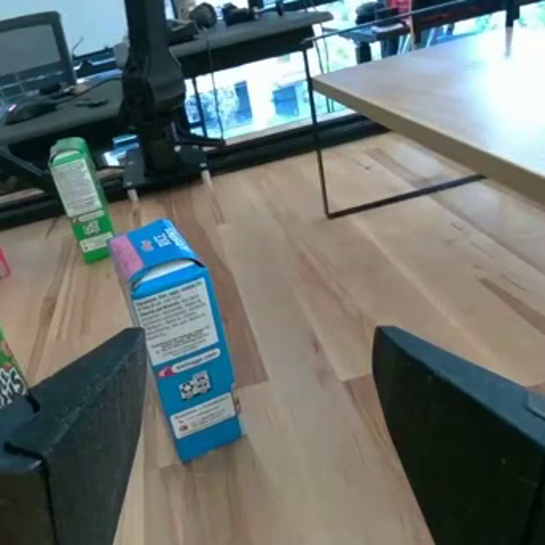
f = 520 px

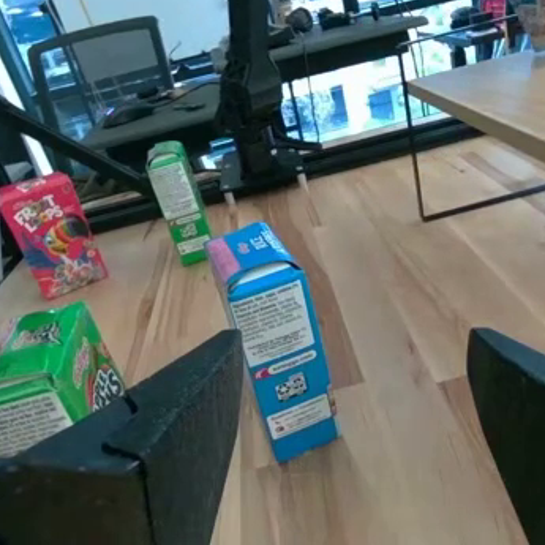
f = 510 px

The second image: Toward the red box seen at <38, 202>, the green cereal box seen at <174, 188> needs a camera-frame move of 0.148 m left, 0.014 m down and 0.004 m forward.
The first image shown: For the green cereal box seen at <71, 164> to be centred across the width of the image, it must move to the right.
